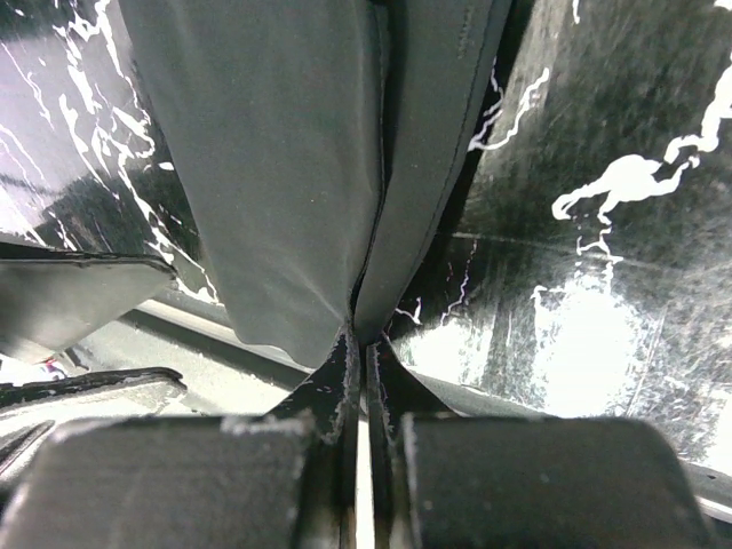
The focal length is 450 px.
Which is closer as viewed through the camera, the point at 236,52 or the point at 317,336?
the point at 236,52

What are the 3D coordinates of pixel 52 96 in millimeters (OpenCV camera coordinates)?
(-112, -65, 156)

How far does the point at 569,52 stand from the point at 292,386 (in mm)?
173

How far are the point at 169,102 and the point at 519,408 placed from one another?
0.459 ft

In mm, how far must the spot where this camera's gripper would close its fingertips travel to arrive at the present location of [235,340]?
97

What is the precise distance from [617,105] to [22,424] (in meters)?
0.16

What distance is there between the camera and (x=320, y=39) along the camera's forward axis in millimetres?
95

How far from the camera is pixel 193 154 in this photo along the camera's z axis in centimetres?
13.8

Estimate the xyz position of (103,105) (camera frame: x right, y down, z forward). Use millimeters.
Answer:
(-88, -57, 145)

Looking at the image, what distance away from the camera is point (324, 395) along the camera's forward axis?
0.09 meters

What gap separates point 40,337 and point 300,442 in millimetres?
191

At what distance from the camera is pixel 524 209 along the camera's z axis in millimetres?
98

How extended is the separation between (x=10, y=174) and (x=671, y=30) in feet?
0.85

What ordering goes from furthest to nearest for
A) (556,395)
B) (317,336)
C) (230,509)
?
(317,336)
(556,395)
(230,509)

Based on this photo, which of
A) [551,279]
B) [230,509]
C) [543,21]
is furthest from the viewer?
[551,279]

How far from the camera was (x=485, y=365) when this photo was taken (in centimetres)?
13.5

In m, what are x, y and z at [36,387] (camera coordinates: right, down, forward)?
(-0.093, 0.030, 0.123)

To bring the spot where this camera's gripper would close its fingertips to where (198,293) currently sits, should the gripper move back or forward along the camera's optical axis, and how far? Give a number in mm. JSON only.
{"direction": "forward", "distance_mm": 44}

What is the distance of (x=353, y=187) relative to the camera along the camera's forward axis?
11.5 cm

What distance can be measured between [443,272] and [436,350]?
0.03m

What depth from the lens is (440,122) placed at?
3.70 inches

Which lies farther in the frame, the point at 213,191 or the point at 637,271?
the point at 213,191

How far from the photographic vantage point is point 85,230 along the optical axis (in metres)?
0.21

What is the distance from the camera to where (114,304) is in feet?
0.59

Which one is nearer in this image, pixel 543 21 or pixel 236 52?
pixel 543 21

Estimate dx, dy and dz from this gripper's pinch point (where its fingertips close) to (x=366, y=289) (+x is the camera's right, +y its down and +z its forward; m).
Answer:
(0.001, -0.016, -0.019)

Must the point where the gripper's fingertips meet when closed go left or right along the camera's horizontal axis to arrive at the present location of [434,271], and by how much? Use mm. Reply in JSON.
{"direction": "right", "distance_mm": 19}
